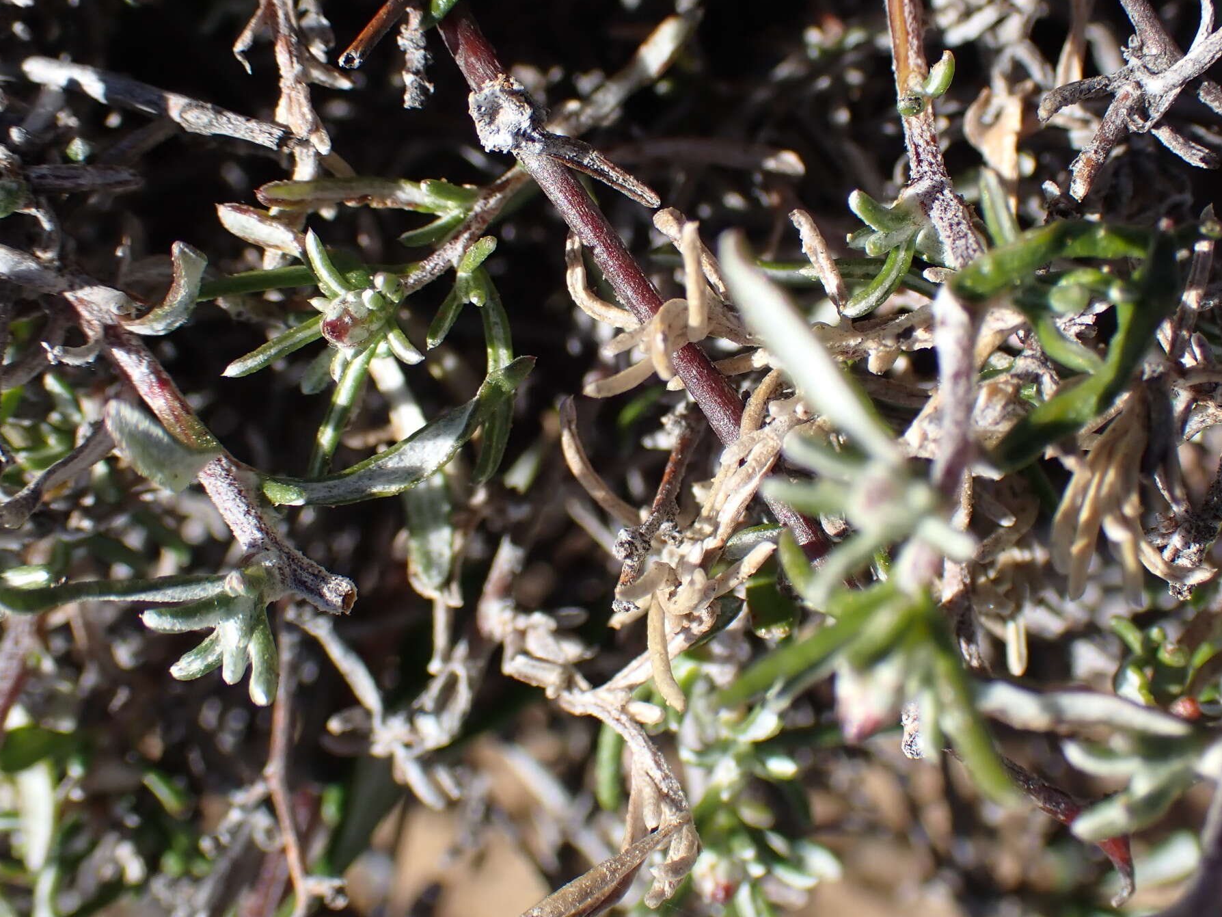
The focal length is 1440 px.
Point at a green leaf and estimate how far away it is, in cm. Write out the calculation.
Position in the image: (399, 457)
Edges: (279, 504), (531, 367)
Span in pixels = √((531 - 279)² + (504 - 367)²) = 287 px
Real span ≈ 2.0 cm
Distance = focal length × real span / span in pixels = 1440 × 2.0 / 287 = 10.0 cm
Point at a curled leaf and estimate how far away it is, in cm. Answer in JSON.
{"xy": [175, 295], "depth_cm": 9.9}
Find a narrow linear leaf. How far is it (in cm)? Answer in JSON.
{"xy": [154, 446], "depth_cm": 9.3}
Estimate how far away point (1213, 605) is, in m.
0.116
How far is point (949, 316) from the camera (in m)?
0.082
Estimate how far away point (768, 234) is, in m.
0.125
